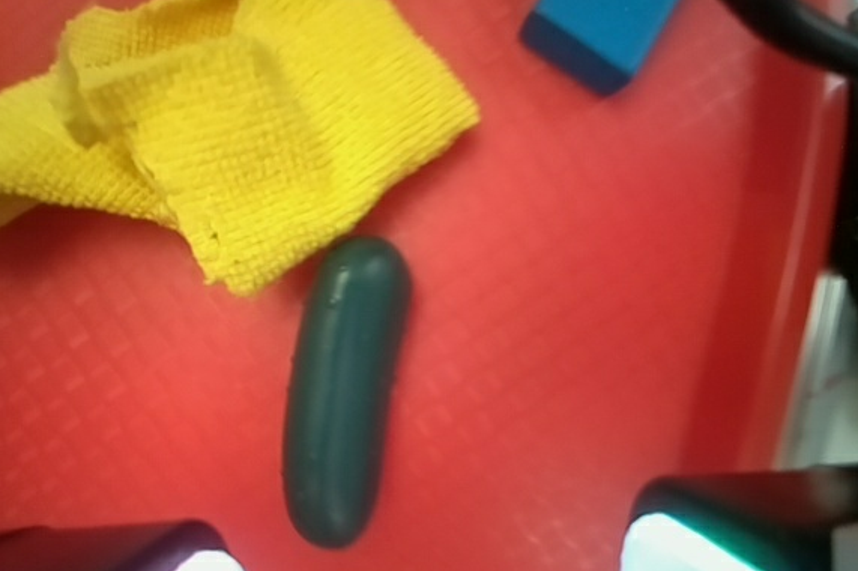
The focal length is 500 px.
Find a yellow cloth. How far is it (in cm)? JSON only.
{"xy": [233, 128], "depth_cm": 8.3}
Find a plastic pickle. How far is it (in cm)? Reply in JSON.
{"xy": [344, 388], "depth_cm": 11.4}
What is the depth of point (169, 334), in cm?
12.6
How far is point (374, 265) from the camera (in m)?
0.110
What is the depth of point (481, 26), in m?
0.120
